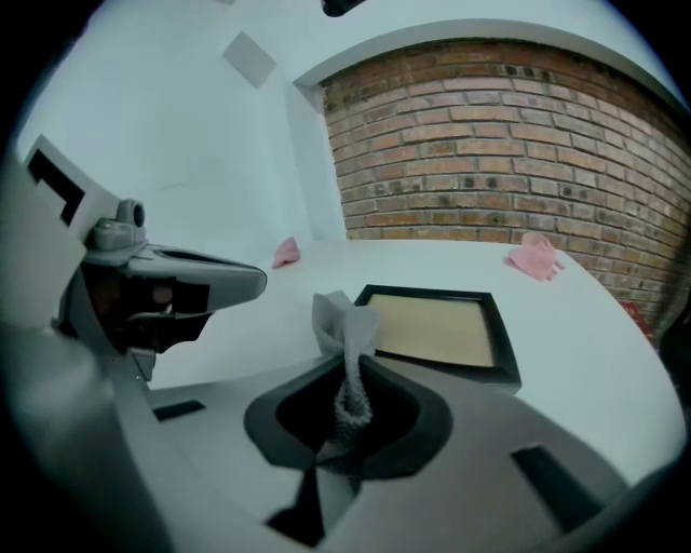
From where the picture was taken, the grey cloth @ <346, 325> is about 11.3 centimetres away.
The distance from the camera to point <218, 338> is 17.6 centimetres.
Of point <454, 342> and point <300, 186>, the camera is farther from point <300, 186>.
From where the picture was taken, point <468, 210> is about 46.4 centimetres away.
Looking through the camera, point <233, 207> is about 45.4 centimetres away.
